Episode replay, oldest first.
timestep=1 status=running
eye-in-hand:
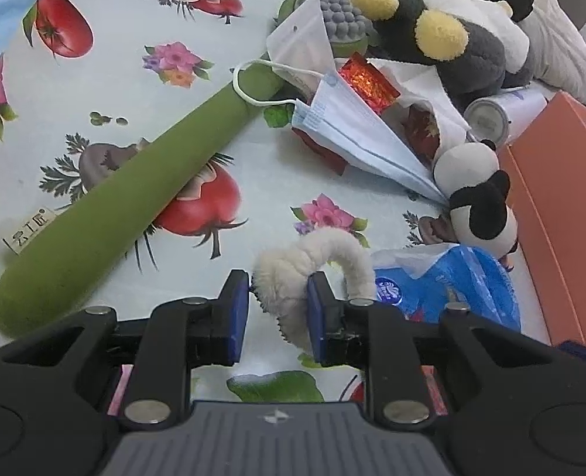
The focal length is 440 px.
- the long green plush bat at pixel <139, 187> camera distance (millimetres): 226
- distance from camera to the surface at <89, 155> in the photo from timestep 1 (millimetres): 248
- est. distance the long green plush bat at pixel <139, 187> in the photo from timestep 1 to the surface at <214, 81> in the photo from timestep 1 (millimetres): 151
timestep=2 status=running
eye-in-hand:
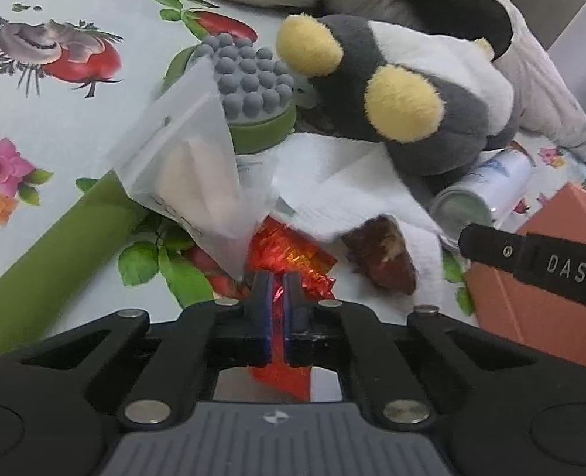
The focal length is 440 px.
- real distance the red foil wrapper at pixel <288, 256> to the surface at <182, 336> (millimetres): 87
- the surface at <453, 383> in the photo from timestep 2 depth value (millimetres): 75
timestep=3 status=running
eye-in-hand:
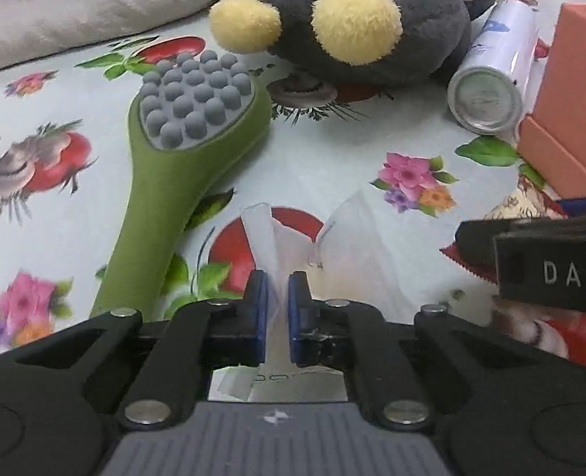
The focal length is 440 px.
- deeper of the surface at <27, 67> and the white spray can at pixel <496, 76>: surface at <27, 67>
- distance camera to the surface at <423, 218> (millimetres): 262
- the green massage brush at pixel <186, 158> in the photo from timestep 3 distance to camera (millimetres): 250
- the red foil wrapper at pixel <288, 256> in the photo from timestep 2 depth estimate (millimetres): 172
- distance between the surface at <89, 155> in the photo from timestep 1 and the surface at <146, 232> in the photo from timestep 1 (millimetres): 64
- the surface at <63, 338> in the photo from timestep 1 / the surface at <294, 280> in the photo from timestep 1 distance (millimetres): 81
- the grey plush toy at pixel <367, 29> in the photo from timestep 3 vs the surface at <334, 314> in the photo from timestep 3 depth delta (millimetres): 133
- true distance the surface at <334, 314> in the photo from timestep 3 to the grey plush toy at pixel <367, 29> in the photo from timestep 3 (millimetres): 200
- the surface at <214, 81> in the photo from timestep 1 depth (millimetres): 337
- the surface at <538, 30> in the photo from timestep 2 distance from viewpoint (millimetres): 1702
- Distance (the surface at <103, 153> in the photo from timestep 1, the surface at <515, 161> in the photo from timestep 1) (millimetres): 399
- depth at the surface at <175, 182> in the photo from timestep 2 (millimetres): 218
